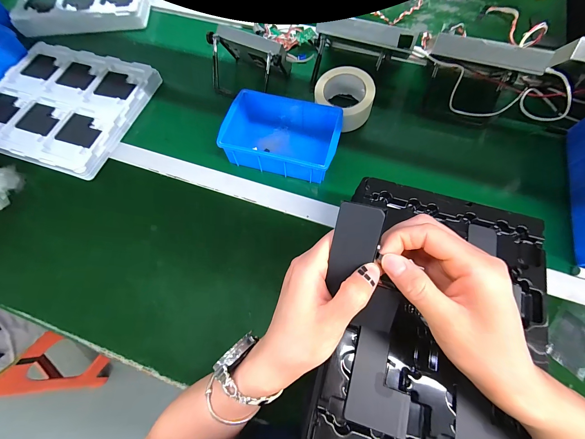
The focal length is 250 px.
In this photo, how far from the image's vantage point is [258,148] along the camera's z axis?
0.493 metres

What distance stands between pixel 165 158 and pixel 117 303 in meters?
0.281

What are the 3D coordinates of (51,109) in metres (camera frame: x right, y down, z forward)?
(-0.503, -0.229, 0.527)

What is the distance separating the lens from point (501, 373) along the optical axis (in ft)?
0.517

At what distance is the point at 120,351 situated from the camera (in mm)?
374

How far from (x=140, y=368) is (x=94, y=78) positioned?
0.598 metres

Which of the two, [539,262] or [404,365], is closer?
[404,365]

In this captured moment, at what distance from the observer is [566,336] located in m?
0.364

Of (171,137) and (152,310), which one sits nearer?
(152,310)

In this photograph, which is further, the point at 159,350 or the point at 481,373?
the point at 159,350

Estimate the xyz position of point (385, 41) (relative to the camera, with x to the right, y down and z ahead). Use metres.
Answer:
(0.173, -0.332, 0.472)

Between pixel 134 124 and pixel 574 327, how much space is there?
84.7 cm

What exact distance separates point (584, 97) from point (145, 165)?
0.866m

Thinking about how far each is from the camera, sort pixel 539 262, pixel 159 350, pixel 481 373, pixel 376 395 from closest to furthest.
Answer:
pixel 481 373 < pixel 376 395 < pixel 539 262 < pixel 159 350

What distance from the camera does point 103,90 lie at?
0.546 metres

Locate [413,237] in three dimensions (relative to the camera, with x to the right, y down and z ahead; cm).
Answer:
(8.6, 1.3, 18.0)

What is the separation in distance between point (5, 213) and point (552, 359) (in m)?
0.933

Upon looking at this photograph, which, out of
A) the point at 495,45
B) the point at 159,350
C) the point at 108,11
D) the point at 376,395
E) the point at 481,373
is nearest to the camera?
the point at 481,373

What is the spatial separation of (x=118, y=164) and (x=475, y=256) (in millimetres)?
592

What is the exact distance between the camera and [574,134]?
1.495ft

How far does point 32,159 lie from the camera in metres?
0.475

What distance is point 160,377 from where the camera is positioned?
0.361 metres

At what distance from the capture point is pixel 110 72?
561mm
